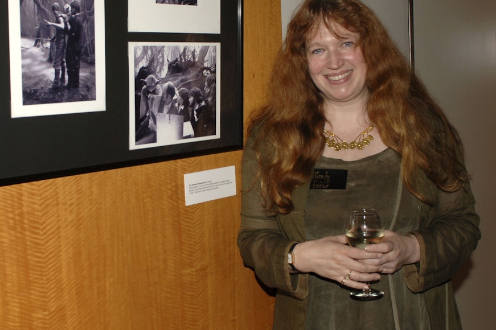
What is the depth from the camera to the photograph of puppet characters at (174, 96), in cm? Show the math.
Edge pixels: (173, 42), (173, 144)
Actual size parallel to the image plane ≈ 31.6 cm
Apparent size = 144 - 42 = 102 px
Focal length ≈ 610 px
Depth = focal length · actual size / apparent size = 610 · 31.6 / 102 = 189.0 cm
